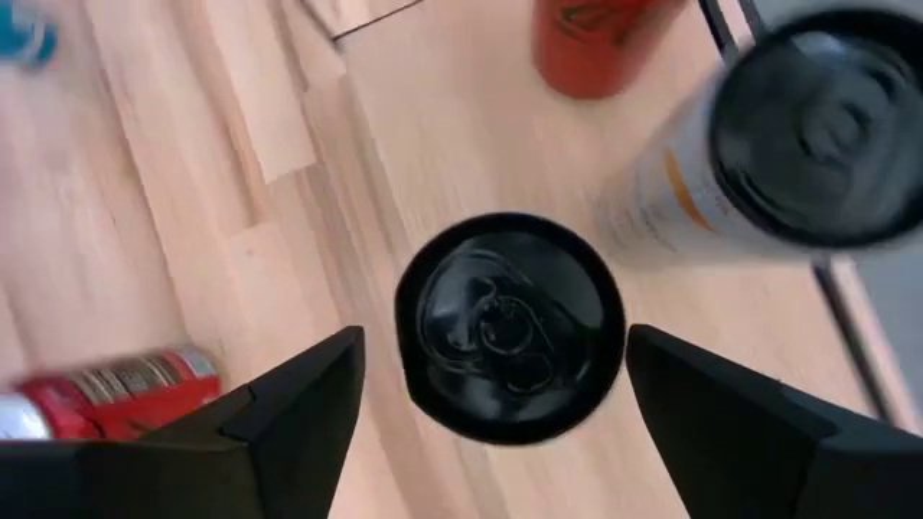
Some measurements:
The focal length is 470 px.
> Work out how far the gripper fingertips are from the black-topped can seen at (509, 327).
Looks like 0.9 centimetres.
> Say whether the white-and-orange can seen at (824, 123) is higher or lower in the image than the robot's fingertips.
In the image, the white-and-orange can seen at (824, 123) appears higher than the robot's fingertips.
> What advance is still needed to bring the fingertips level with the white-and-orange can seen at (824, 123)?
Estimated 1.0 centimetres.
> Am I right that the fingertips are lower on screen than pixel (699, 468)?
No.
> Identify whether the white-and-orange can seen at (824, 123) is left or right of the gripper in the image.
My answer: right.
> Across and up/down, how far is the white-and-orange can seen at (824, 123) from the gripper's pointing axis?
It's 6.9 centimetres to the right and 4.8 centimetres up in the gripper's frame.
